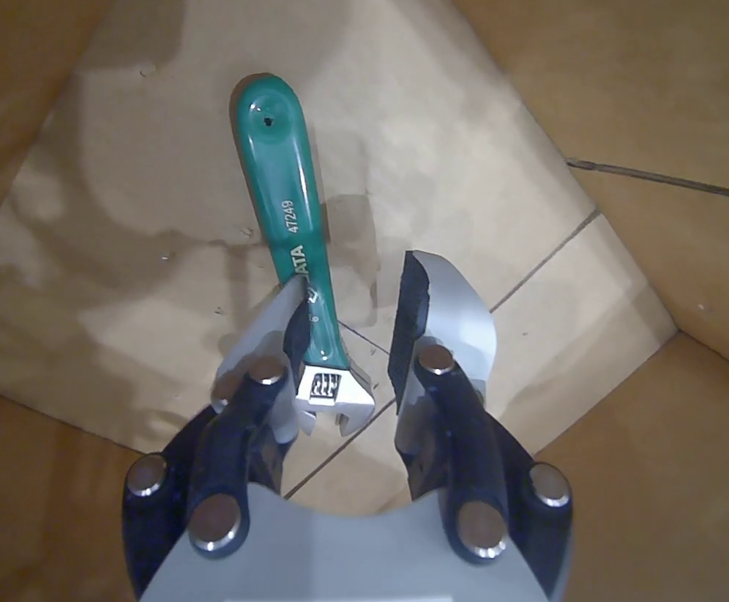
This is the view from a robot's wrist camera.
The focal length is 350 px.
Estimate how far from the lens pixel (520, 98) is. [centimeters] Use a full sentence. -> Seen from the camera, pixel (520, 98) lies at a depth of 12.3 cm.
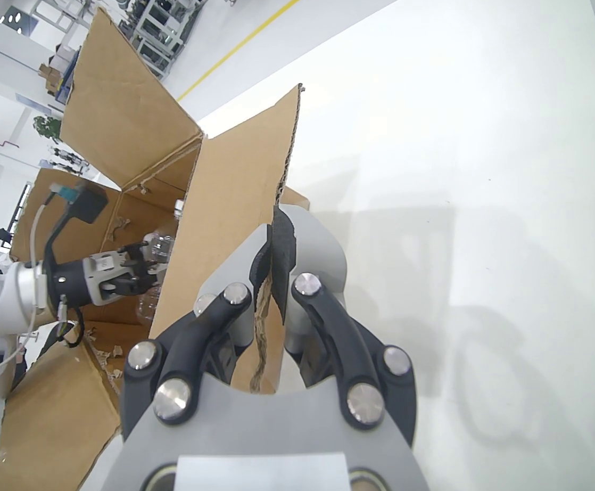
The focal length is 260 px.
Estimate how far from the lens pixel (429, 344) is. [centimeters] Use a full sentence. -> Seen from the camera, pixel (429, 344) lies at a depth of 21.1 cm.
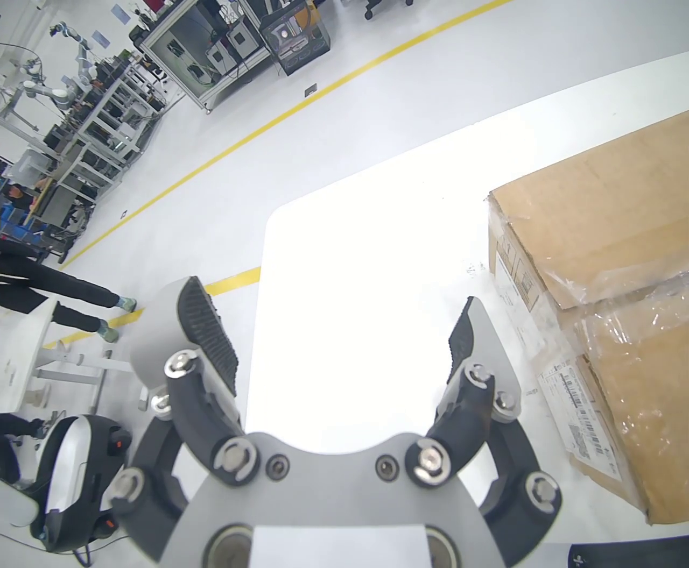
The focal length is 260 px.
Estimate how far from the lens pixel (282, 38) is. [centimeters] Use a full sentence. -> Seen from the camera, pixel (282, 38) lies at a depth of 204.6 cm.
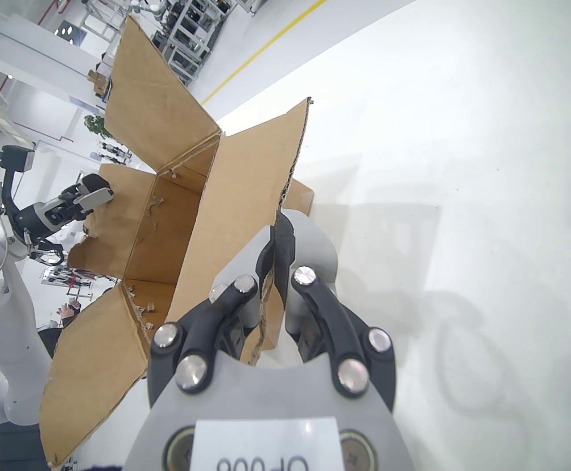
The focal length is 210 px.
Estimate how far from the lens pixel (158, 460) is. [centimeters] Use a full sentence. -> Seen from the camera, pixel (158, 460) lies at a depth of 4.3 cm.
